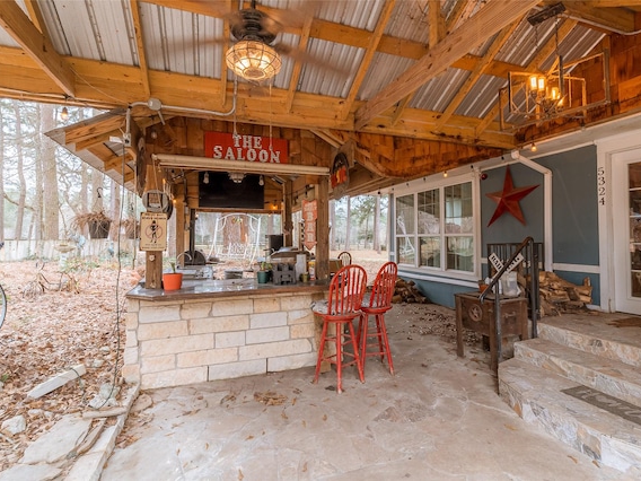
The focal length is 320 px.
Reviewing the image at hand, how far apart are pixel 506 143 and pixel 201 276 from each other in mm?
4981

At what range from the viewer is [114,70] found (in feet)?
9.99

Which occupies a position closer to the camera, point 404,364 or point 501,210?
point 404,364

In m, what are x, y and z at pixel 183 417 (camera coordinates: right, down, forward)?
(-1.14, 1.47, 2.70)

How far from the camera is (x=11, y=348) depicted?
3963 millimetres

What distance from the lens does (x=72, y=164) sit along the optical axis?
14.1 metres

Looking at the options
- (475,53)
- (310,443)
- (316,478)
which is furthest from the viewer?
(475,53)

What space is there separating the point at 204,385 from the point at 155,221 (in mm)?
1776

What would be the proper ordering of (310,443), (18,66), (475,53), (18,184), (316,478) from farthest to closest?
(18,184)
(475,53)
(18,66)
(310,443)
(316,478)

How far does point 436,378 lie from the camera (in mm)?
3272

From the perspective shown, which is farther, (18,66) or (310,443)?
(18,66)

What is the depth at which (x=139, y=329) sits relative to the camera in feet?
10.6

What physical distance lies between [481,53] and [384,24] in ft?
4.30

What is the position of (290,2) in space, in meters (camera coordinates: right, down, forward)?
(-0.25, -2.02, 2.73)

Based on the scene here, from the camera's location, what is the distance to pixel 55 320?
533 cm

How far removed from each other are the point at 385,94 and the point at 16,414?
4379mm

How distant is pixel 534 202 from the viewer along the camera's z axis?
4799 mm

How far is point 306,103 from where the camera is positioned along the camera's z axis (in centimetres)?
365

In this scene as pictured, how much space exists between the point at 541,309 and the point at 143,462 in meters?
4.22

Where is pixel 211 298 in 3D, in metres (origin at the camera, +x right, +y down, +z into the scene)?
(-1.11, 0.60, 3.32)

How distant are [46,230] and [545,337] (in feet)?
38.9

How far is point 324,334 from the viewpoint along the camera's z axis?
10.7ft

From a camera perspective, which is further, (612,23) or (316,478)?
(612,23)
